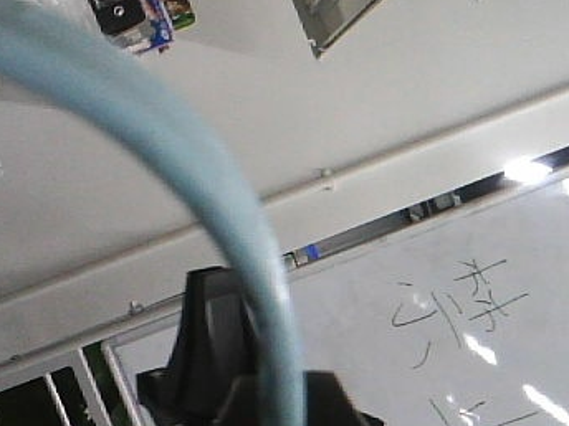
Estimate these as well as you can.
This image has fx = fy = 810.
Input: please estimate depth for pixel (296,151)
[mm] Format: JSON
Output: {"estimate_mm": 1575}
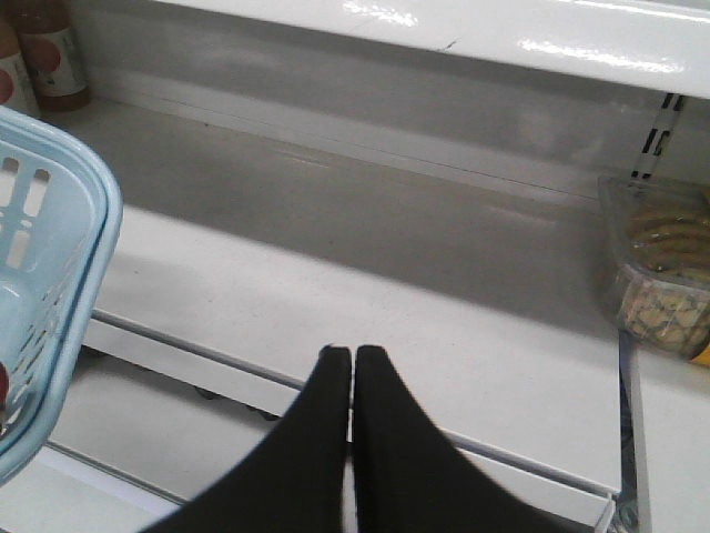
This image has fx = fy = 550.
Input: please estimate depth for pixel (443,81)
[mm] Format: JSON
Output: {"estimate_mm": 604}
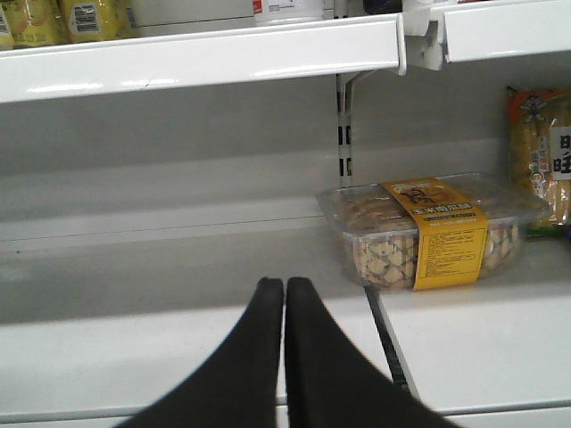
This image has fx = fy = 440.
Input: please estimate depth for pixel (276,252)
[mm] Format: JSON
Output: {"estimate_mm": 630}
